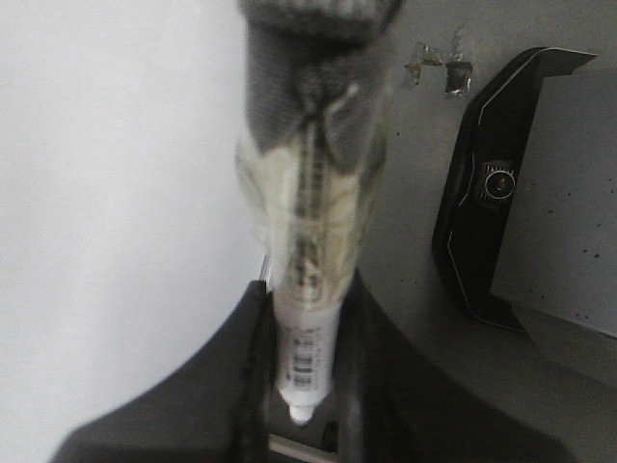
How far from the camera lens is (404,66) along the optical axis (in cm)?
99.9

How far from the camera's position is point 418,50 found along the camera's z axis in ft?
3.255

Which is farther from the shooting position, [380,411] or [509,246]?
[509,246]

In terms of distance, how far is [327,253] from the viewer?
9.5 centimetres

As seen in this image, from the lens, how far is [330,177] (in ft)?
0.291

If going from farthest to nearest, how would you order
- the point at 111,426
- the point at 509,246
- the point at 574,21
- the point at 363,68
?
the point at 574,21
the point at 509,246
the point at 363,68
the point at 111,426

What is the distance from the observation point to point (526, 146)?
2.628 ft

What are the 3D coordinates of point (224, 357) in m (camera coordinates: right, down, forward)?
(-0.015, 0.026, 0.085)

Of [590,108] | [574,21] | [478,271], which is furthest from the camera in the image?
[574,21]

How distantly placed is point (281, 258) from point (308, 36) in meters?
0.044

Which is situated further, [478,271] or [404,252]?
[404,252]

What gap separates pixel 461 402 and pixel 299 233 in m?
0.041

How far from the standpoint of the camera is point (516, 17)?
3.148 ft

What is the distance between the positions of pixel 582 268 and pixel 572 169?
145mm

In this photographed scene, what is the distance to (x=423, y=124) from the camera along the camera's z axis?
1000mm

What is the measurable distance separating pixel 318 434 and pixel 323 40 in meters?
1.147

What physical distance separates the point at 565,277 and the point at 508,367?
0.422 m

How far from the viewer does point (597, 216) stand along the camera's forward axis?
599 millimetres

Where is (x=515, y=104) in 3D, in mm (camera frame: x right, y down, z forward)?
(370, -189, 856)

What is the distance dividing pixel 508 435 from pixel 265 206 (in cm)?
5.7

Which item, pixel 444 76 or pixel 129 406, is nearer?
pixel 129 406

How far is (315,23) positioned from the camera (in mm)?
81

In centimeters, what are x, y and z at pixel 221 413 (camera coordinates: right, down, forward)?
(-1.2, 2.7, 6.4)
